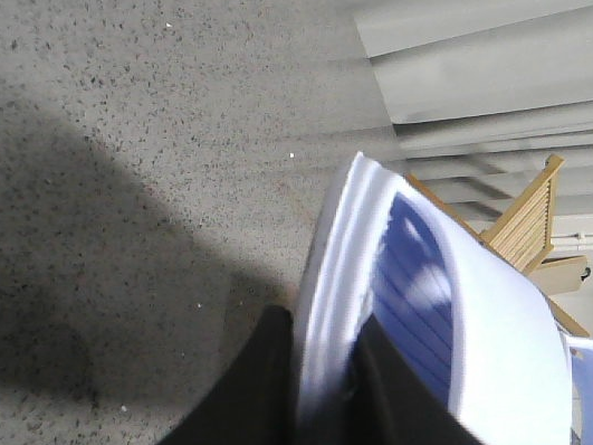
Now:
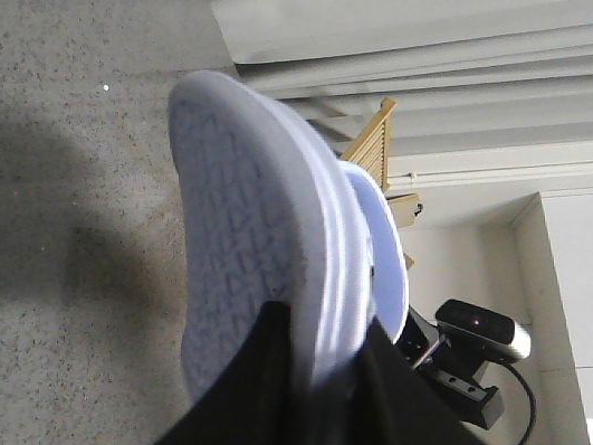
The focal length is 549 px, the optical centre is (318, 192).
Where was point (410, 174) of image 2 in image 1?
[577, 235]
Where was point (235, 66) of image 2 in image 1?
[393, 126]
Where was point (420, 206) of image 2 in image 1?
[588, 269]
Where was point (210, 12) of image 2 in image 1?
[373, 79]
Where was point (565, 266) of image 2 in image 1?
out of view
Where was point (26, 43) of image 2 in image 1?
[235, 121]
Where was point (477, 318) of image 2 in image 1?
moved
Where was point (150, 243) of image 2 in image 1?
hidden
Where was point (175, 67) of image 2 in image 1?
[345, 132]
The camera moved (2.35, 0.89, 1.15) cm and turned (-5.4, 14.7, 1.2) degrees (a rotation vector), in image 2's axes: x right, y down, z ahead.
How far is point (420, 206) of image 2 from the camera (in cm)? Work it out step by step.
In image 1: (588, 269)
Lens distortion: small
With the camera's turn undone = (588, 269) rotated by (5.4, -14.7, -1.2) degrees = (429, 209)
Shift in x = 429 − 420 = 9 px, too small to triangulate
Depth by eye ≈ 169.6 cm
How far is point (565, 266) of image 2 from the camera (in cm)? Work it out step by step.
In image 1: out of view, so can't triangulate
Depth by eye ≈ 149.1 cm
